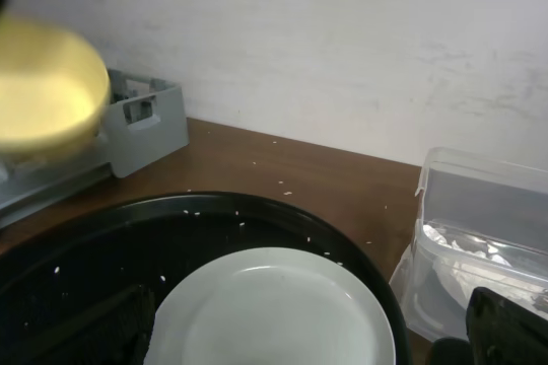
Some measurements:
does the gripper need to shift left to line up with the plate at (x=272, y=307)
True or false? True.
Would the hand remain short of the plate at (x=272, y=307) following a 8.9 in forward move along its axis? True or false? False.
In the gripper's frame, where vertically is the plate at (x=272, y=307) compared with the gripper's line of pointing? Down 6 in.
